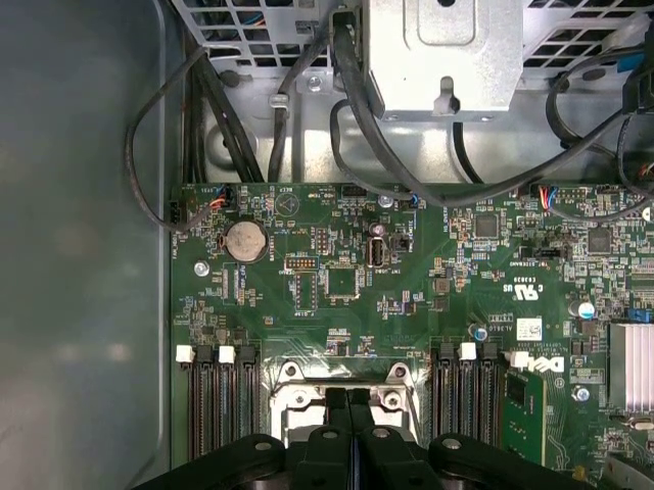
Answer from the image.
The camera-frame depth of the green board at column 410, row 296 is 8.2 inches.
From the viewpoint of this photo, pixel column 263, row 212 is 8.2 inches away.
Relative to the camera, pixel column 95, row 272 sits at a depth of 5.8 inches.
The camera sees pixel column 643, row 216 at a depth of 8.1 inches.
